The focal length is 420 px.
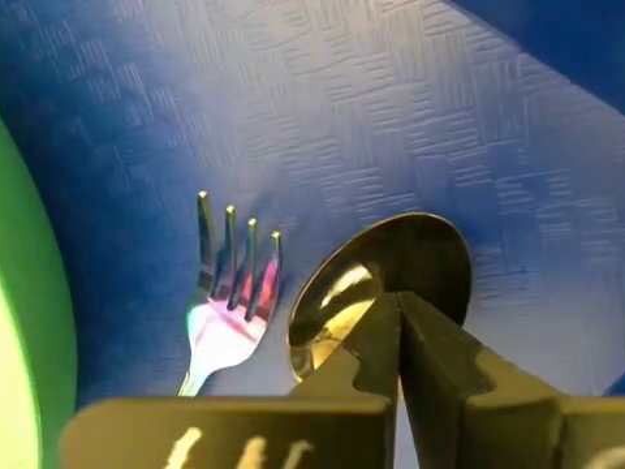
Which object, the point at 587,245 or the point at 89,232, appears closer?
the point at 587,245

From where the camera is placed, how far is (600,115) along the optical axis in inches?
3.07

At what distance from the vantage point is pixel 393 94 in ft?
0.30

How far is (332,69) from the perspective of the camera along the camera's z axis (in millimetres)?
93

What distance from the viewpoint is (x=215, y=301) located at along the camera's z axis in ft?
0.41

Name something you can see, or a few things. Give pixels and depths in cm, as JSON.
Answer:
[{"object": "spoon", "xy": [383, 282], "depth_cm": 10.3}]

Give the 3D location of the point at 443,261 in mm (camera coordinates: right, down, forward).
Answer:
(31, 6, 97)

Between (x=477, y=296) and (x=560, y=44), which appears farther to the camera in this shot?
(x=477, y=296)

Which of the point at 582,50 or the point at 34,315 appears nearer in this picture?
the point at 582,50

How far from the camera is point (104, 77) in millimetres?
112

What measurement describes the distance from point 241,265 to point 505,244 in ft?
0.23

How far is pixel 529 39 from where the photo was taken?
7.7 cm

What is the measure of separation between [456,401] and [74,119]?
4.60 inches

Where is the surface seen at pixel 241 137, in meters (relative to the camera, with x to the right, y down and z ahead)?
(-0.017, -0.024, 0.106)

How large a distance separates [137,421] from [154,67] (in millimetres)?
93

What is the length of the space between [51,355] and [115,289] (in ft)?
0.09

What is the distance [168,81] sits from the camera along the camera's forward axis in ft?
0.35

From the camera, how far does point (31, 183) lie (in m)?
0.11
